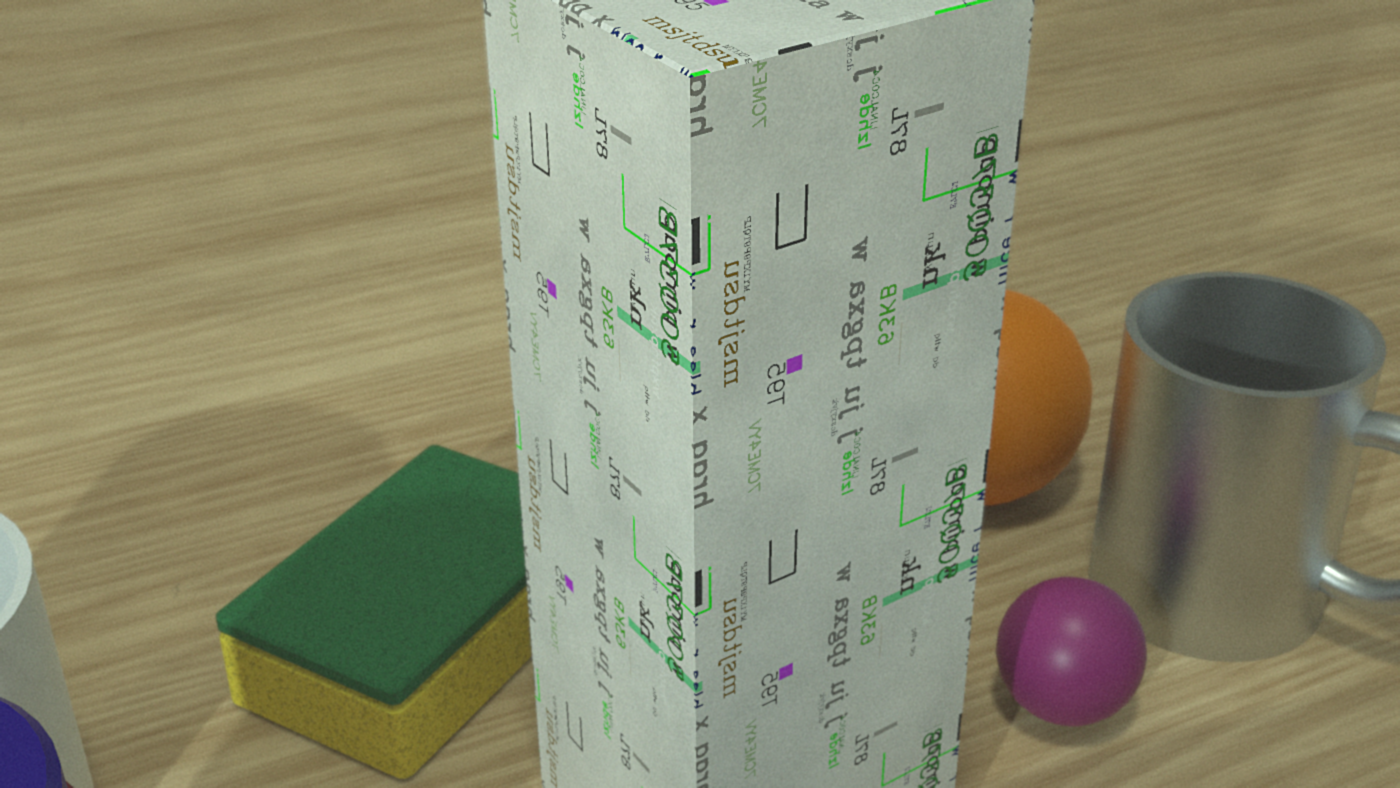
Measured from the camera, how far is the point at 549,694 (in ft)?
1.358

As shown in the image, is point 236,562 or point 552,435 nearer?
point 552,435

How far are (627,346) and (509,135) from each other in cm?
5.1

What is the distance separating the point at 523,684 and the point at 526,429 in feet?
0.421

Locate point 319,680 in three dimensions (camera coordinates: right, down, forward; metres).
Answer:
(-0.099, 0.074, 0.444)

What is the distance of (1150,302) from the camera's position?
19.17 inches

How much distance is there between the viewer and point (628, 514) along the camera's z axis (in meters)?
0.344

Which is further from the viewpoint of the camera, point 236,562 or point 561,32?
point 236,562

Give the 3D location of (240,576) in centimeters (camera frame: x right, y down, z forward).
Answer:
(-14.0, 5.6, 52.1)

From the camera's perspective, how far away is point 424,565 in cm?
47.3

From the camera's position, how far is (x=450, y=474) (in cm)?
51.0

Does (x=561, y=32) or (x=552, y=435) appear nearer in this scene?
(x=561, y=32)

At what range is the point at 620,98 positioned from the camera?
0.966 ft

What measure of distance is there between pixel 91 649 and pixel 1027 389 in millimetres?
284

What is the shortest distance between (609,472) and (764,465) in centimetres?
3.7

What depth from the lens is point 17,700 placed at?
384 millimetres

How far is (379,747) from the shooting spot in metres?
0.444

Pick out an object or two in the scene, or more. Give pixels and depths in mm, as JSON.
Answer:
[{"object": "ball", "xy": [1071, 651], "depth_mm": 441}]
